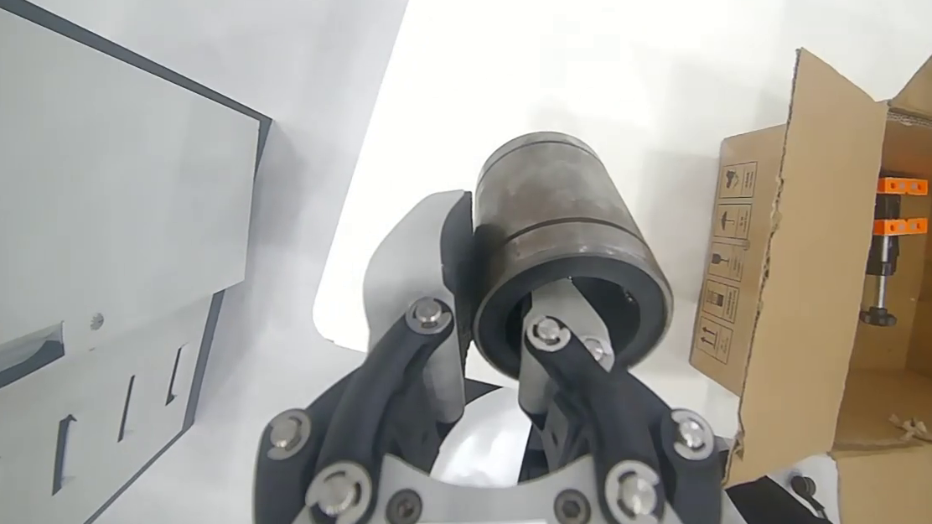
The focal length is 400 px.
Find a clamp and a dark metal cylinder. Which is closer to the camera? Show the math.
Clamp: pixel (890, 230), depth ≈ 38.2 cm
Dark metal cylinder: pixel (561, 213), depth ≈ 10.9 cm
Comparison: 10.9 < 38.2
Answer: dark metal cylinder
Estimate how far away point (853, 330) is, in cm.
23.9
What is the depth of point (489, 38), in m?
0.36
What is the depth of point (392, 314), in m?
0.10
